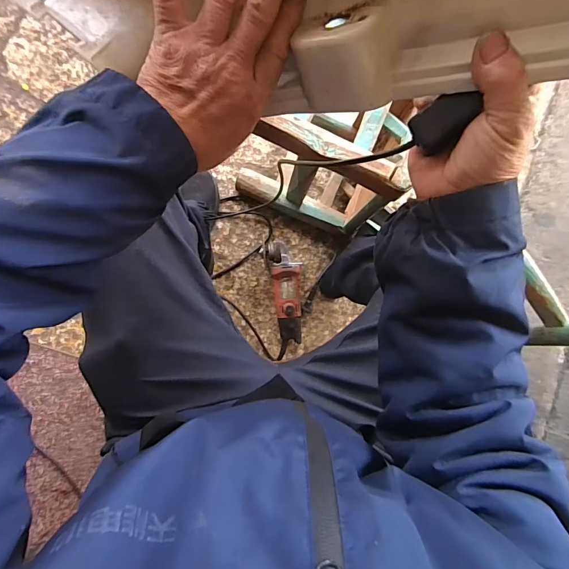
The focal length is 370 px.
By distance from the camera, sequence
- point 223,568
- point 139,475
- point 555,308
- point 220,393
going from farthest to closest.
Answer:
point 555,308 → point 220,393 → point 139,475 → point 223,568

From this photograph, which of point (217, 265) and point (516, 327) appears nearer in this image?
point (516, 327)

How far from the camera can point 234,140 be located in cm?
29.6

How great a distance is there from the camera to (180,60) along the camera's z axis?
0.839 ft

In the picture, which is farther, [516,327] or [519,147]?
[516,327]

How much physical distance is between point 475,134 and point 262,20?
16.2 cm

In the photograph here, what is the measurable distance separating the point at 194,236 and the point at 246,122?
0.799 ft

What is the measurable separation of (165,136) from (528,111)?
0.772 feet

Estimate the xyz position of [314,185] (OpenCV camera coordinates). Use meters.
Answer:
(0.080, -0.261, 0.979)

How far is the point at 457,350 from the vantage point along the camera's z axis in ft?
0.911

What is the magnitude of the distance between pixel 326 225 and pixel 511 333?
2.187 ft

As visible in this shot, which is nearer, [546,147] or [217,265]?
[217,265]

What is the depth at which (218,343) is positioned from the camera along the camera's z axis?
461mm

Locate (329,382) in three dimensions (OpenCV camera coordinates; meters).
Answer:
(0.060, 0.130, 0.482)

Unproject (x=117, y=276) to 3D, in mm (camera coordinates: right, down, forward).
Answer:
(-184, -8, 404)

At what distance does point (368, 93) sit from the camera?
0.268m

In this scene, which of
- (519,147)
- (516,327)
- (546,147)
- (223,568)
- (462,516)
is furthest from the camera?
(546,147)

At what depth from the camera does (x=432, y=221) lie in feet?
0.911

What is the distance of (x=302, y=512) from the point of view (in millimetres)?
177

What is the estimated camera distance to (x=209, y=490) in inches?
7.03

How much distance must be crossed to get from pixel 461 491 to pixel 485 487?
16 mm

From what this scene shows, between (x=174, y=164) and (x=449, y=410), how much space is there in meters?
0.281

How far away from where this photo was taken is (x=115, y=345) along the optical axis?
0.409 meters
